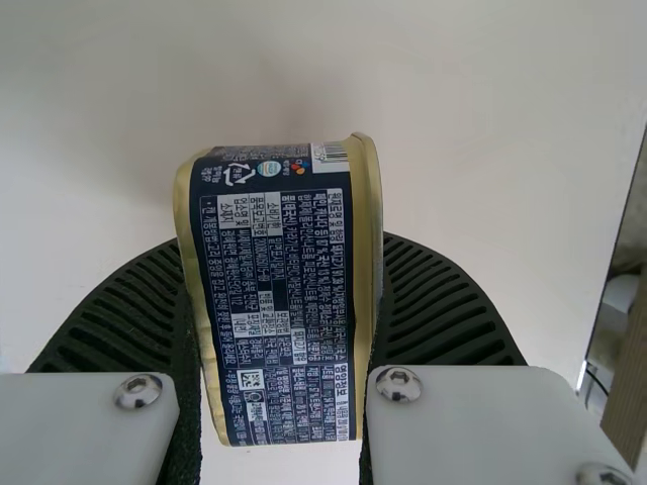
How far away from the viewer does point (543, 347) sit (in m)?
0.224

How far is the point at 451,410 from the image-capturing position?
0.196 feet

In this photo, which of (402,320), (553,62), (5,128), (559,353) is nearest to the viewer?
(402,320)

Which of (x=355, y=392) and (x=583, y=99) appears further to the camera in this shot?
(x=583, y=99)

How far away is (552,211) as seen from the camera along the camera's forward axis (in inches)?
8.03

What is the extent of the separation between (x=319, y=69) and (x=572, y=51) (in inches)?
4.77

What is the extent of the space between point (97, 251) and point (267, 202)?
0.391 feet

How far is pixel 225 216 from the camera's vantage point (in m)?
0.089

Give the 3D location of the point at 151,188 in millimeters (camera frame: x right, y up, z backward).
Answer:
(-74, 23, -168)

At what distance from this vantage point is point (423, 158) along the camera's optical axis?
0.604 feet

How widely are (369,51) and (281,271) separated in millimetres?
123

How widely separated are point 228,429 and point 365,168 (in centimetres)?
7.8

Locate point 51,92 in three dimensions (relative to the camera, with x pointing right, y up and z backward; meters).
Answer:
(-0.107, 0.058, -0.153)

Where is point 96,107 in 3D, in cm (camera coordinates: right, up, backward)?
(-9.1, 5.4, -15.7)

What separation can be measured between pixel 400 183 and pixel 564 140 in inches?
3.46

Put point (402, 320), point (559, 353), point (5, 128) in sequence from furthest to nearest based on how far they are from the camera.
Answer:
point (559, 353) → point (5, 128) → point (402, 320)

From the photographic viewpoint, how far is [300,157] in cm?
9.2

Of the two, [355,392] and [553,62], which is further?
[553,62]

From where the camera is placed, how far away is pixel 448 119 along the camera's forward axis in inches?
7.14

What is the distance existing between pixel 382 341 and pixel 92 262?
14.5 centimetres

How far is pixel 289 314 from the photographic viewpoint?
0.096 meters

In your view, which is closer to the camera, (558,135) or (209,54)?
(209,54)

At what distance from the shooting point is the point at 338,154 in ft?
0.306
